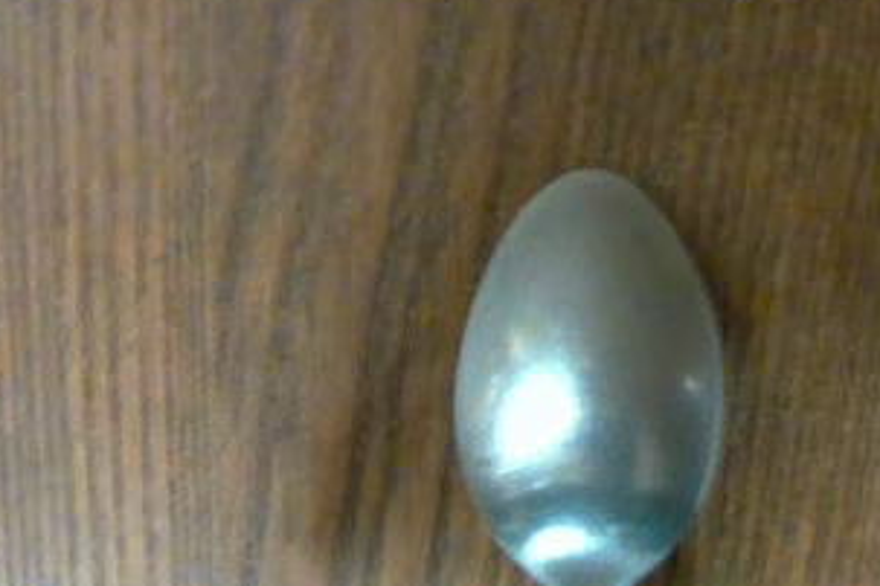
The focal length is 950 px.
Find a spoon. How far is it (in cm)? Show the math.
Pixel: (591, 355)
Opposite edges: (483, 516), (692, 516)
Apparent size = 692 − 483 = 209 px
Physical size ≈ 2.3 cm
Depth = focal length × physical size / apparent size = 950 × 2.3 / 209 = 10.5 cm
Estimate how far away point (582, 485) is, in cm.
10.0
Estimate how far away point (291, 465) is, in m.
0.11
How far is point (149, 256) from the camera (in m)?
0.10
